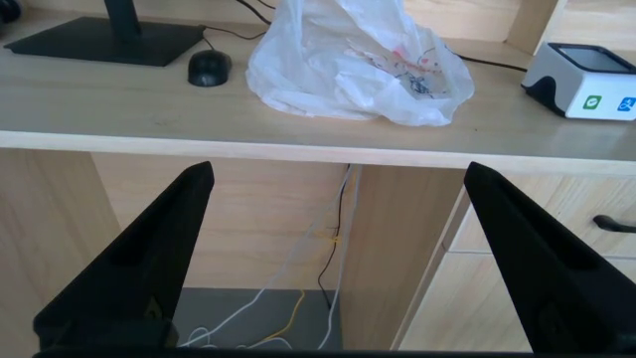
The white plastic shopping bag has a depth from the camera of 30.4 cm.
The estimated width of the black mouse is 5.3 cm.
The real-world distance between the black mouse and the white plastic shopping bag is approximately 20.2 cm.
